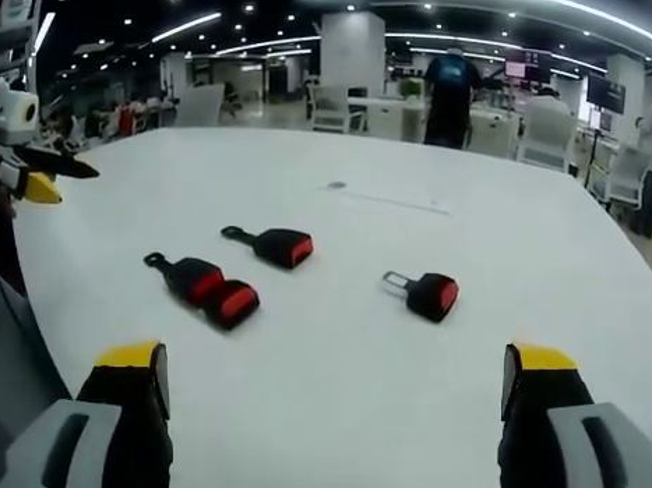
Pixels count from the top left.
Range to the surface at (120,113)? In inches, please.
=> The depth is 153.0 inches.
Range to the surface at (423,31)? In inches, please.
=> The depth is 171.4 inches.
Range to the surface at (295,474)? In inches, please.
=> The depth is 6.3 inches.
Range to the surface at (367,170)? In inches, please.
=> The depth is 30.1 inches.
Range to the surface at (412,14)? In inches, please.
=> The depth is 156.1 inches.
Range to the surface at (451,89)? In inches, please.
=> The depth is 88.1 inches.
